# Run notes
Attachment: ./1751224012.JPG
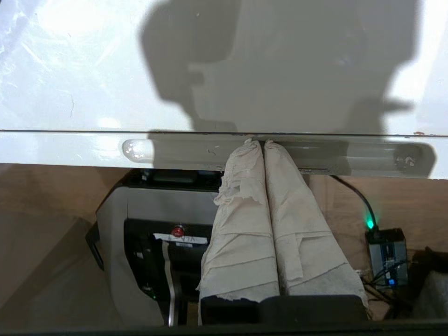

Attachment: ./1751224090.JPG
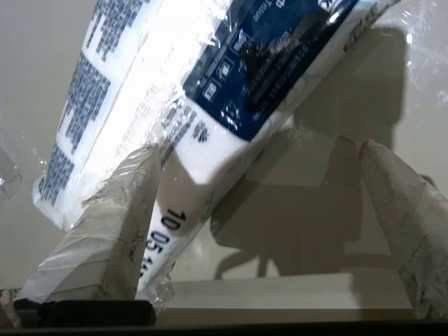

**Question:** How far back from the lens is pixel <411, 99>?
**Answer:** 12.0 inches

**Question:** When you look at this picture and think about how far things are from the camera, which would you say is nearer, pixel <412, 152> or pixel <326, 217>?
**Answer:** pixel <412, 152>

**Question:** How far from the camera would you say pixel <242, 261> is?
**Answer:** 17.1 inches

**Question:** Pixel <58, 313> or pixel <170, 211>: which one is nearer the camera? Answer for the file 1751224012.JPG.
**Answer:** pixel <170, 211>

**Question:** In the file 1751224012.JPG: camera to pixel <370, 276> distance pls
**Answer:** 35.6 inches

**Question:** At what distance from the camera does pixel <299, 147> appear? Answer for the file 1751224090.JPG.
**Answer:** 14.1 inches

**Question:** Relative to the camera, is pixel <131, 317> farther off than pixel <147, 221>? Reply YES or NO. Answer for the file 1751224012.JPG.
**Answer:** YES

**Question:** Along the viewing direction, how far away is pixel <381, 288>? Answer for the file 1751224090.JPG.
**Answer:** 14.4 inches

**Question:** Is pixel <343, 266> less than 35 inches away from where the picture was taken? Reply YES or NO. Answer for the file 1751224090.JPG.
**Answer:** YES

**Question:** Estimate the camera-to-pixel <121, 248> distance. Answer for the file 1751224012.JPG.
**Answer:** 29.5 inches

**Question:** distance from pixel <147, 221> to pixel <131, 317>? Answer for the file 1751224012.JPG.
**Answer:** 14.4 inches

